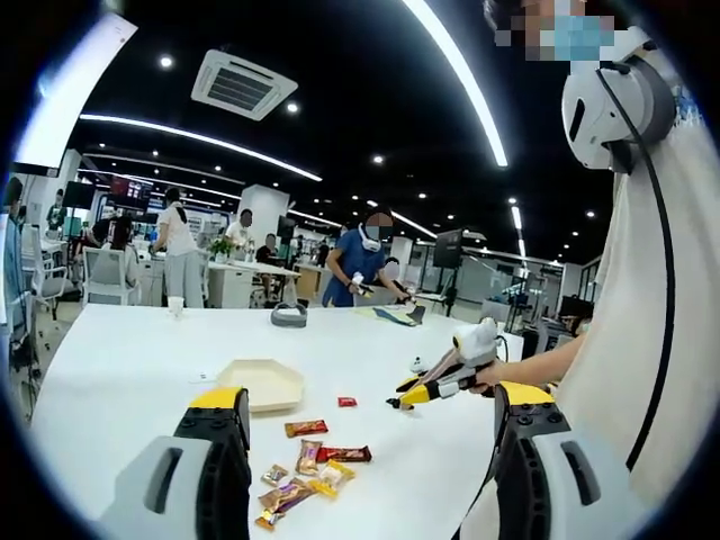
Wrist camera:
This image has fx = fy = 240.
- If you measured from the camera, would the spot at pixel (488, 291) or the hexagonal cream tray at pixel (260, 383) be closer?
- The hexagonal cream tray at pixel (260, 383), it seems.
- How far into the scene is the small red packet at pixel (347, 401), counting from the camera in feet?
- The camera is 1.7 ft from the small red packet at pixel (347, 401).
- Between the spot at pixel (426, 426) and the spot at pixel (498, 266), what's closest to the camera?
- The nearer one is the spot at pixel (426, 426).
